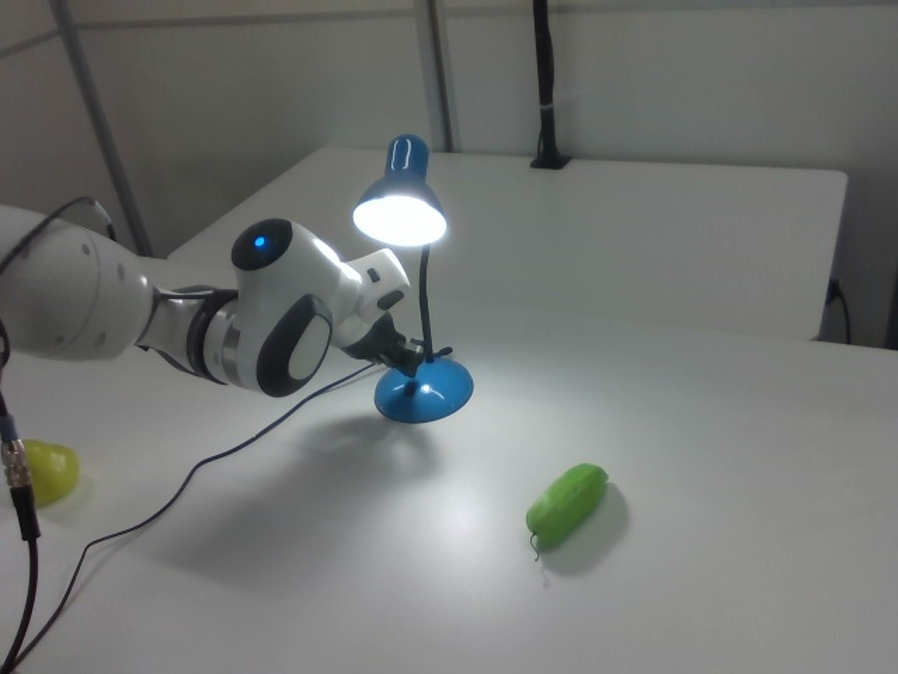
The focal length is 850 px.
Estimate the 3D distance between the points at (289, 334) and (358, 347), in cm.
16.1
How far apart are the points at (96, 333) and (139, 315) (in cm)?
4.0
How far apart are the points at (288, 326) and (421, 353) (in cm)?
23.9
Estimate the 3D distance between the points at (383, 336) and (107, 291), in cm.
41.2
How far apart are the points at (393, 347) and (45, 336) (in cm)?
46.9
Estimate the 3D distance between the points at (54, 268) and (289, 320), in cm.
26.9
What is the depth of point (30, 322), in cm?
61.9
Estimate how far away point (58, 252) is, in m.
0.63
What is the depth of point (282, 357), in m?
0.85
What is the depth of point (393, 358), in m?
1.08
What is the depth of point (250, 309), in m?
0.85
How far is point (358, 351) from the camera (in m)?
1.01
